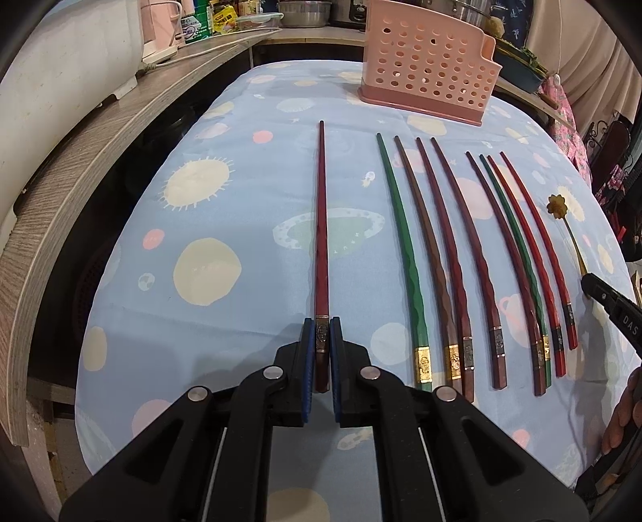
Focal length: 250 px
Query: What is the distance between the camera and the blue planet-print tablecloth at 201,209, in centimeters?
Result: 16.7
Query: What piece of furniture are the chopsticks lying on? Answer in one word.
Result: Table
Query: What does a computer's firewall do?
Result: Filters network traffic
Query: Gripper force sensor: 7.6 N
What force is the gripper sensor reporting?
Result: The gripper sensor is reporting a force of 7.6 N.
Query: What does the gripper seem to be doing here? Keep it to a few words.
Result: Picking up a chopstick
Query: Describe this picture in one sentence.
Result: A black gripper is at the end of a dark red chopstick on a cloth-covered table, with more red, green and brown chopsticks laid out beside it and a pink basket with holes behind them.
